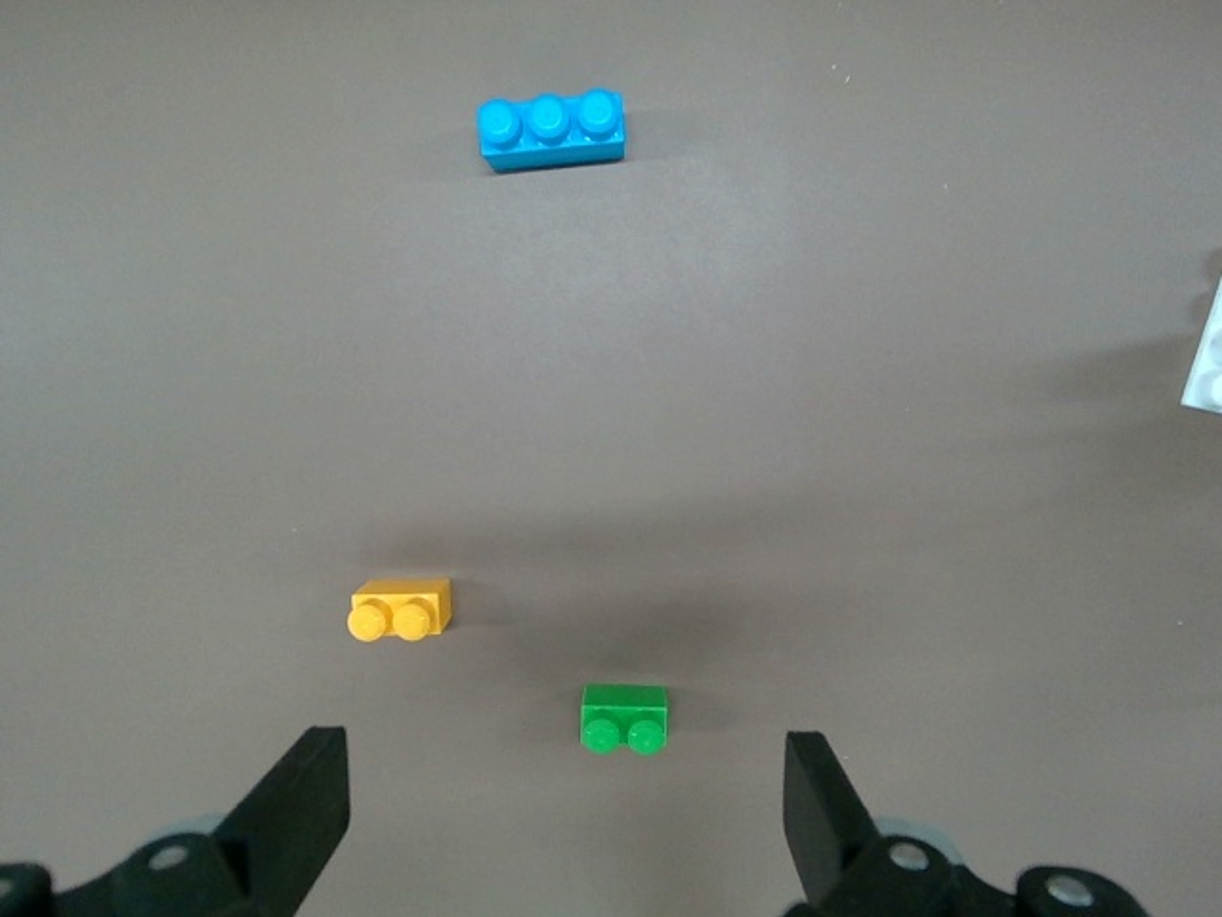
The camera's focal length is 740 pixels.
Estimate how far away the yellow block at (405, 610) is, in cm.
50.8
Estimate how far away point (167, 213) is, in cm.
52.3
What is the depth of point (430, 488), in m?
0.552
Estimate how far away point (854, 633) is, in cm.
56.8
